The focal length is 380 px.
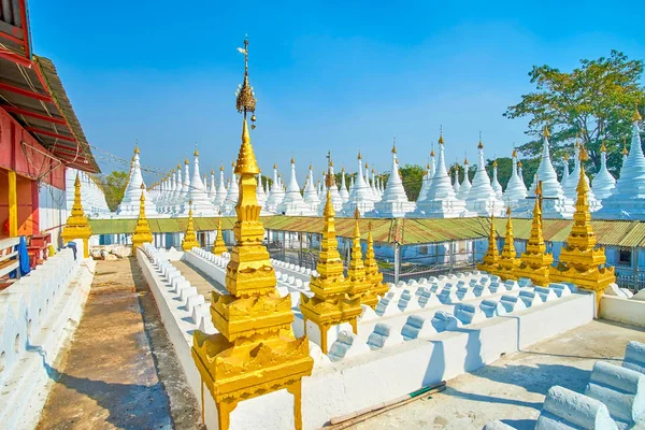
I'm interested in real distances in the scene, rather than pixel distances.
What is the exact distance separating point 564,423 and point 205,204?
35119 millimetres

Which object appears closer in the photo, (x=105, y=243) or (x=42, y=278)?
(x=42, y=278)

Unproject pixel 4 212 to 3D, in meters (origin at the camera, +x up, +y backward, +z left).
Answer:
(0.09, -13.09, 10.98)

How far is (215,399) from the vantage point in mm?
3266

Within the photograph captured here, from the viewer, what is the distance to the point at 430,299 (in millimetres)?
7332

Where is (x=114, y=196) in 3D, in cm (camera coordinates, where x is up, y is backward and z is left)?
(331, -6662, 3661)

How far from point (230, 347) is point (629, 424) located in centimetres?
362

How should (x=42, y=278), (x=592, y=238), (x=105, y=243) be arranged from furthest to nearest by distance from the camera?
(x=105, y=243) > (x=592, y=238) > (x=42, y=278)

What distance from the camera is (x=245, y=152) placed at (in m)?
3.72

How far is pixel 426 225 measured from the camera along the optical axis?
18750 millimetres

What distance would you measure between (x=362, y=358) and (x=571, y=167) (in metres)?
55.7

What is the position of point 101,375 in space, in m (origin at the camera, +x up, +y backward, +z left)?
(-2.18, -5.12, 2.99)

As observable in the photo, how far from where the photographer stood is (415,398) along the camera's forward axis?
4543mm

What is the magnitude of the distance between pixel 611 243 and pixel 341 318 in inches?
528

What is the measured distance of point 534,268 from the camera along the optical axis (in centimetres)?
1098

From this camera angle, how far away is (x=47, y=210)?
1474 cm

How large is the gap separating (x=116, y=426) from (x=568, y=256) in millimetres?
9913

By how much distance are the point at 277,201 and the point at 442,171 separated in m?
20.4

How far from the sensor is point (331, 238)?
6.57 m

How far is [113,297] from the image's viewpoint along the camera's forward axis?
32.4 feet

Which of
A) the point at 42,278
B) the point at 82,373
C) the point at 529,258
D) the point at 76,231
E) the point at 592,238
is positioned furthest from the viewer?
the point at 76,231

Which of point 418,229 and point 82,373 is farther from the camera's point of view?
point 418,229
